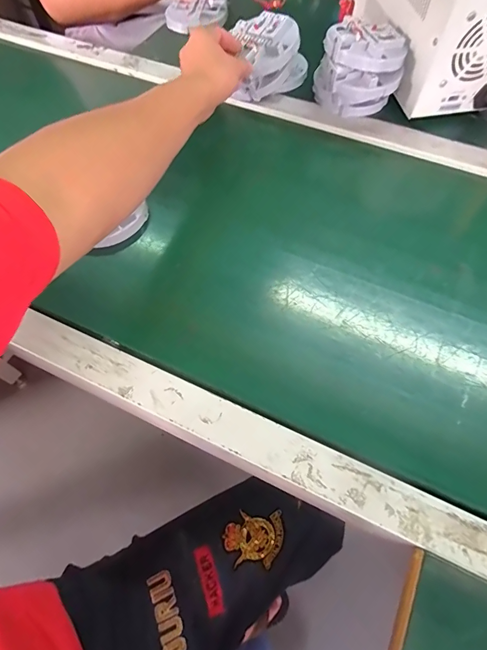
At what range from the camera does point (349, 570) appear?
0.897 m

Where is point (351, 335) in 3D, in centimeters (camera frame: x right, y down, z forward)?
(10.8, 1.0, 38.8)

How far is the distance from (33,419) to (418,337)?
3.278ft

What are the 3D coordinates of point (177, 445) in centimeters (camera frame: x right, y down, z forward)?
(-18.6, 33.6, 108.5)

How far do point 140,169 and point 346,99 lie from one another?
1.129 feet

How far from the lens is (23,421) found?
1017mm

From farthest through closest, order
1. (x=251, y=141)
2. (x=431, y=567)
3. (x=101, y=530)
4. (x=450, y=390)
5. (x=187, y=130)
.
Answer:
(x=101, y=530), (x=251, y=141), (x=187, y=130), (x=450, y=390), (x=431, y=567)

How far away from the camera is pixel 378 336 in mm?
386

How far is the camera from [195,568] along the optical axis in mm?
449

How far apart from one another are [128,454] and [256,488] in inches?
26.61

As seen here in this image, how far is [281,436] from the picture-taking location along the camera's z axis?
33.4 cm

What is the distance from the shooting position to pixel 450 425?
0.349m

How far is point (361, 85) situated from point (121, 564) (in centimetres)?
67.1

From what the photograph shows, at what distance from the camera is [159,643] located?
1.358 feet

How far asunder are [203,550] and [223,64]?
55.4cm

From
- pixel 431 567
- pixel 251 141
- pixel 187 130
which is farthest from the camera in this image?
pixel 251 141

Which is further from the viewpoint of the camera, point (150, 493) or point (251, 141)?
point (150, 493)

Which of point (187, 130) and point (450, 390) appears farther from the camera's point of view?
point (187, 130)

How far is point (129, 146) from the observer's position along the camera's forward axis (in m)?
0.314

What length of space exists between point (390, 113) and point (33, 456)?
1.106m

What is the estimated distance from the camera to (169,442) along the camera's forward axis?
108.9 centimetres

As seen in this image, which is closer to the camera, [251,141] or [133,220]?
[133,220]

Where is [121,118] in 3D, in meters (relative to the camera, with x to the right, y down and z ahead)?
(-0.100, -0.169, 0.317)
